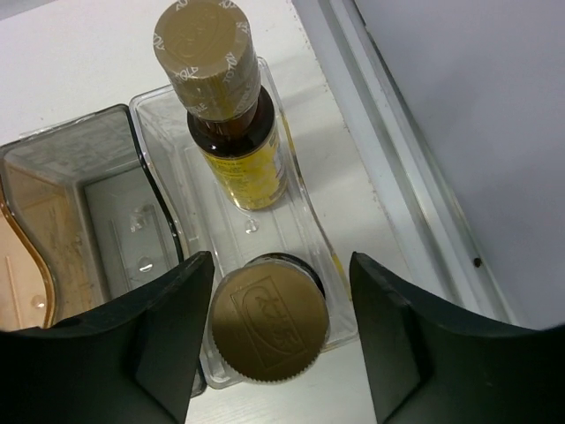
(1) Can you tell me the distance from the gripper's fingers to the yellow-labelled bottle?
[A] 0.13 m [B] 0.50 m [C] 0.07 m [D] 0.26 m
Solution: [C] 0.07 m
